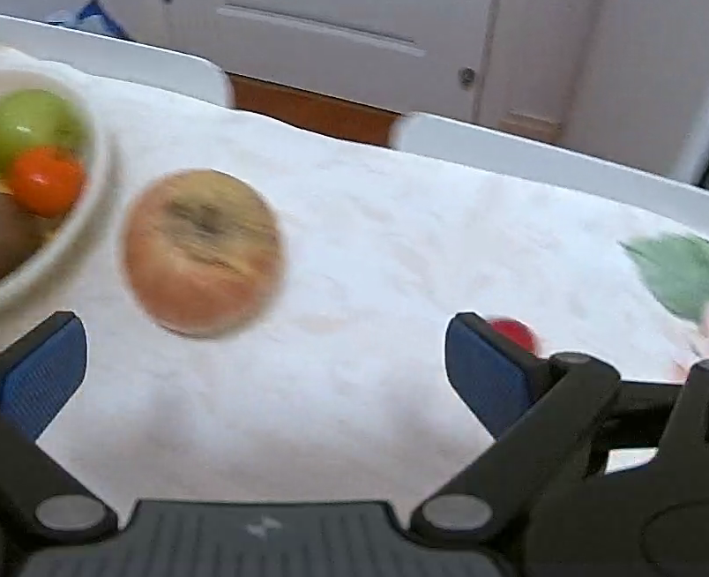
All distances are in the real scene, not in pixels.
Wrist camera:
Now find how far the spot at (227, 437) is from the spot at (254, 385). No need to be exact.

The distance separating the spot at (254, 385) and the spot at (227, 437) is roughly 3cm.

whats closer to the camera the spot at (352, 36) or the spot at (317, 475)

Between the spot at (352, 36) and the spot at (317, 475), the lens is nearest to the spot at (317, 475).

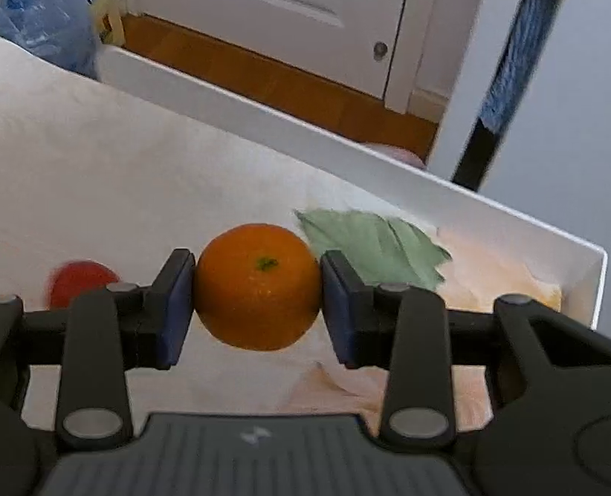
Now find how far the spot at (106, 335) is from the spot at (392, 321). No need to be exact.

The distance separating the spot at (392, 321) and the spot at (106, 335) is roughly 5cm.

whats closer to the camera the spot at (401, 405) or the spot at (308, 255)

Between the spot at (401, 405) and the spot at (308, 255), the lens is nearest to the spot at (401, 405).

